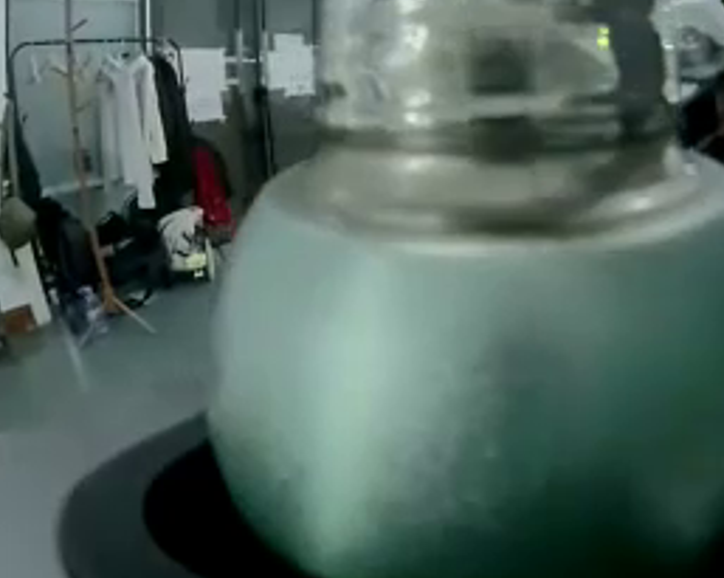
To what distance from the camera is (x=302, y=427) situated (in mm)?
87

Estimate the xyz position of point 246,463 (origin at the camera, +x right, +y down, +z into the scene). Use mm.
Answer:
(-27, 40, 104)

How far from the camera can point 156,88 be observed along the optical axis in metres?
2.416

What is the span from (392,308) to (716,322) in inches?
2.35

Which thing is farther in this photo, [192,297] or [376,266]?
[192,297]

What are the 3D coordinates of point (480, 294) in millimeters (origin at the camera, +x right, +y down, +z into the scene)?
(19, 1, 70)

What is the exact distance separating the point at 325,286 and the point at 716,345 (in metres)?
0.073

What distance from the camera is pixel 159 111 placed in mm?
2446

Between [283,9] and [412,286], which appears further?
[283,9]

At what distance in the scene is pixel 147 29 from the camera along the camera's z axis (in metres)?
2.673

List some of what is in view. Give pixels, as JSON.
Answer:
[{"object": "travel cup", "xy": [502, 370]}]

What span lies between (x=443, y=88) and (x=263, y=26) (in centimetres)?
402.2

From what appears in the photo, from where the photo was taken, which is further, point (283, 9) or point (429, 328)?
point (283, 9)

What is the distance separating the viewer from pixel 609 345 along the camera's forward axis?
6.5 cm

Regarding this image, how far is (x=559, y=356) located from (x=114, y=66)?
303.6 cm

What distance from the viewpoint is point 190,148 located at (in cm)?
277.8

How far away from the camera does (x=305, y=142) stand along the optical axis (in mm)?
4068

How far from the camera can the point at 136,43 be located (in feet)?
8.197
